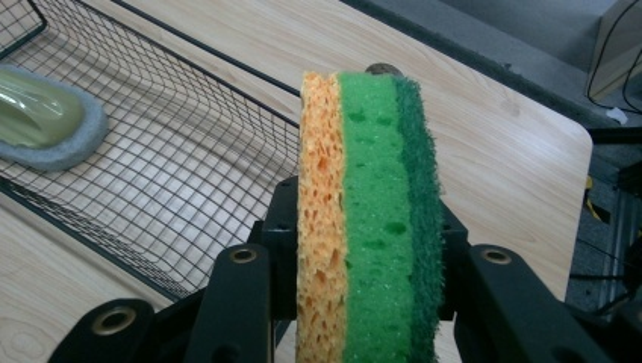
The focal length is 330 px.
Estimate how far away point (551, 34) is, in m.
1.427
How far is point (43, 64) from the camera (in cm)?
32.3
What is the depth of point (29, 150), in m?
0.265
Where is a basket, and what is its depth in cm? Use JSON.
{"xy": [164, 200], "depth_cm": 28.4}
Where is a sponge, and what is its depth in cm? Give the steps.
Pixel: (52, 115)
Edges: (31, 166), (59, 82)
Span in the image = √((59 − 31)² + (166 − 82)²) = 89 px
Real span ≈ 7.6 cm
Depth = focal length × real span / span in the image = 330 × 7.6 / 89 = 28.2 cm
